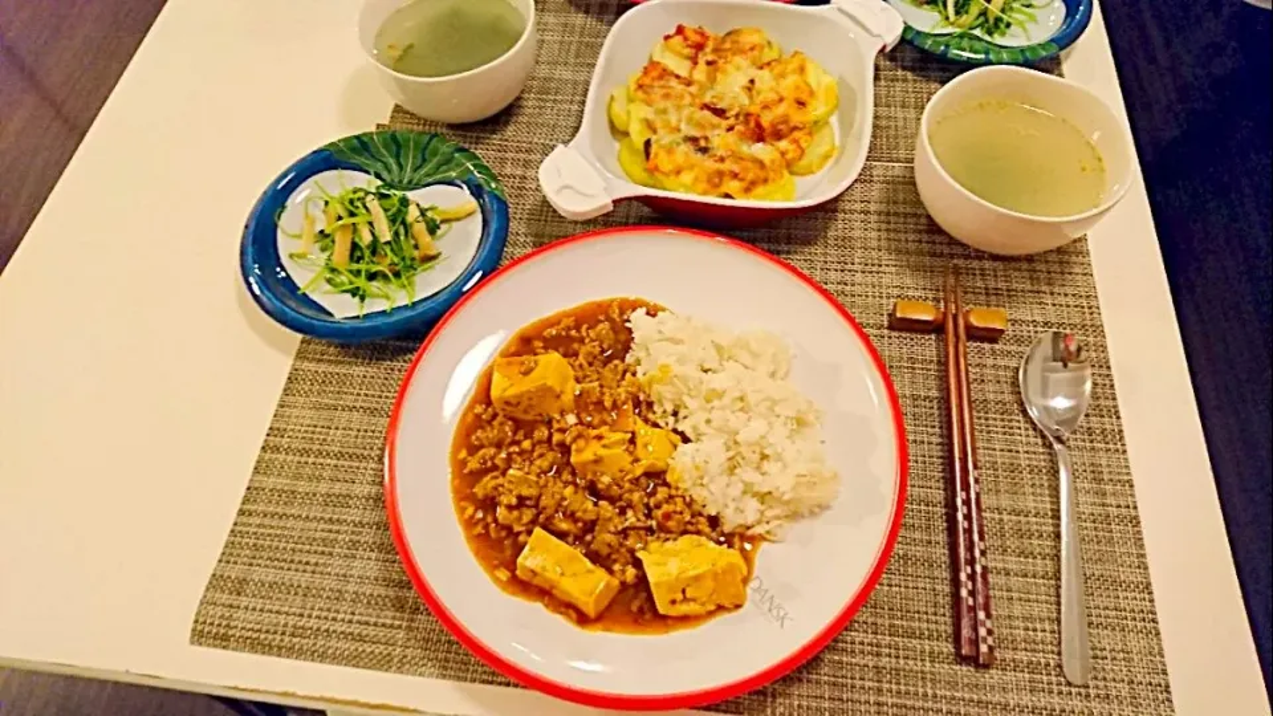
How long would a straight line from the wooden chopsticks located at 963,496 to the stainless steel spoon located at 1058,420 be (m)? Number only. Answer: 0.072
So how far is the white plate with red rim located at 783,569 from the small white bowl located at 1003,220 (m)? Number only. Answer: 0.227
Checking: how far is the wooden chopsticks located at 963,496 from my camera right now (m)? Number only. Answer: 0.554
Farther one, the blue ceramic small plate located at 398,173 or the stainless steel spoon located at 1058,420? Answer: blue ceramic small plate
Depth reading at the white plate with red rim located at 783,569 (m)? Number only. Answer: 0.526
